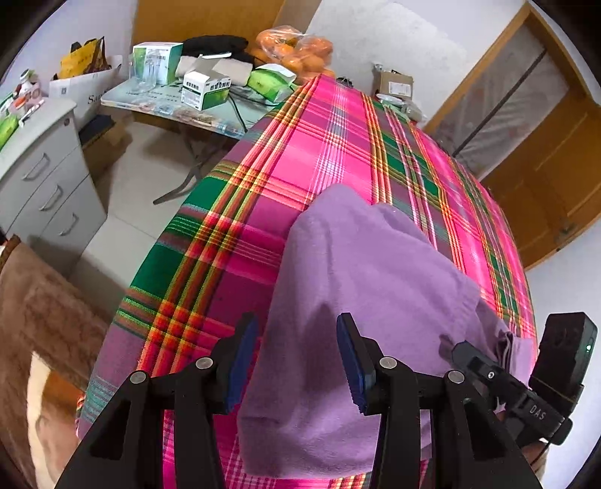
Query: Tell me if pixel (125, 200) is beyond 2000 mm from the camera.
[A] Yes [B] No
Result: B
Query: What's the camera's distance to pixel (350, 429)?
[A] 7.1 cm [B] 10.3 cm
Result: B
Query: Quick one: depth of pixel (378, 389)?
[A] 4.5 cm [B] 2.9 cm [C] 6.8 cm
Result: C
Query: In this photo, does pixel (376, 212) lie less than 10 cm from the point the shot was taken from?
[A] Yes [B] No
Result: B
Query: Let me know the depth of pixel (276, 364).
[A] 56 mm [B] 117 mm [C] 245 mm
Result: B
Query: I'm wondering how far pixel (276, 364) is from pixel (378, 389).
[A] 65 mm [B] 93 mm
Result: A
